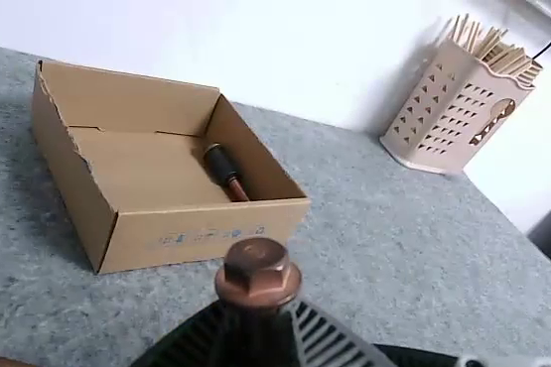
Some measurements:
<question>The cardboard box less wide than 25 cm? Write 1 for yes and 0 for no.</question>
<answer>1</answer>
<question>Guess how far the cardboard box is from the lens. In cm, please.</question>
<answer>27.3 cm</answer>
